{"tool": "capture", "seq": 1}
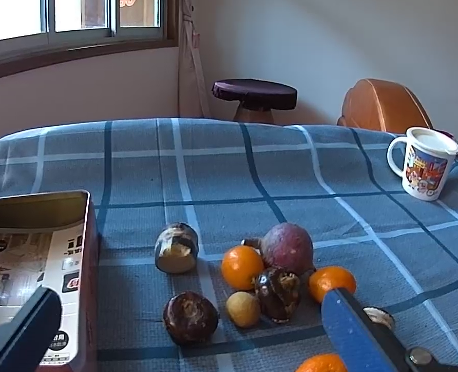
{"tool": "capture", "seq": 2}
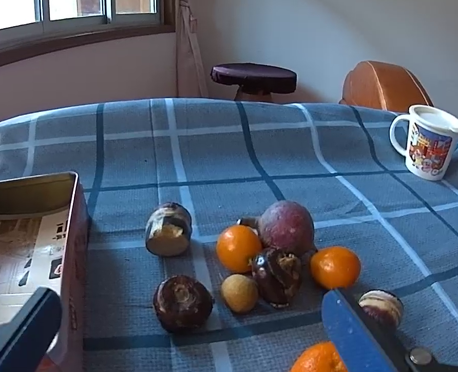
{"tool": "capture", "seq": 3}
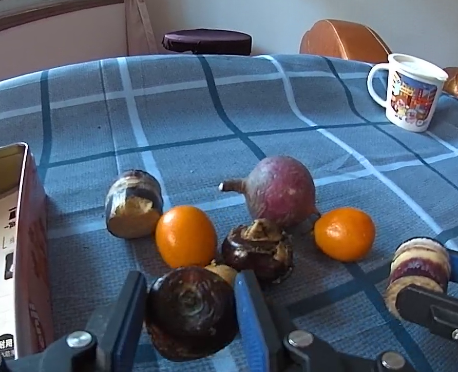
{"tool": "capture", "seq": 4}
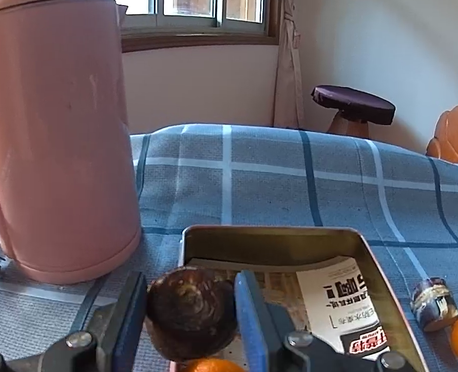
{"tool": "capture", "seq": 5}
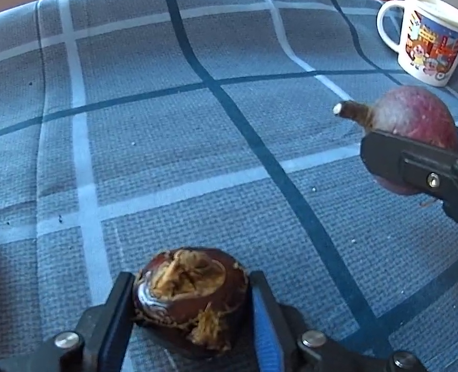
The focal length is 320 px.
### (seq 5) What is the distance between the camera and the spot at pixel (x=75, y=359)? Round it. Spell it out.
Six centimetres.

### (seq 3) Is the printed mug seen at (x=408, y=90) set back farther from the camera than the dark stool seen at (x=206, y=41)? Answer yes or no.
No.

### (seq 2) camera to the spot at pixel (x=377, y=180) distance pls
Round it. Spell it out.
Forty-two centimetres.

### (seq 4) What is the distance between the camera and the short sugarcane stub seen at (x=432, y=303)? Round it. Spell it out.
Twenty-one centimetres.

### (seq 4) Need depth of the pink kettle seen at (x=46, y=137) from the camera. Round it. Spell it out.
Nineteen centimetres.

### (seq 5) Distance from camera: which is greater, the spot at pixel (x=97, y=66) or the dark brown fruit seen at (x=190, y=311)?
The spot at pixel (x=97, y=66).

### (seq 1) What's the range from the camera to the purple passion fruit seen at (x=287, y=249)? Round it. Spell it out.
Twenty-six centimetres.

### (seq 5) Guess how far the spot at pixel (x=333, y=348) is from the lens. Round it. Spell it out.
Seven centimetres.

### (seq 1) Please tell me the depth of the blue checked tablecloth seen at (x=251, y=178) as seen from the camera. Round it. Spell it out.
Forty-six centimetres.

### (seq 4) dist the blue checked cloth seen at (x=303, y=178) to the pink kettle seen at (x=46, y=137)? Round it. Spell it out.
Twenty-nine centimetres.

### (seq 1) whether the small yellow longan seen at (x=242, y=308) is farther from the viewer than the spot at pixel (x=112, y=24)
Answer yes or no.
No.

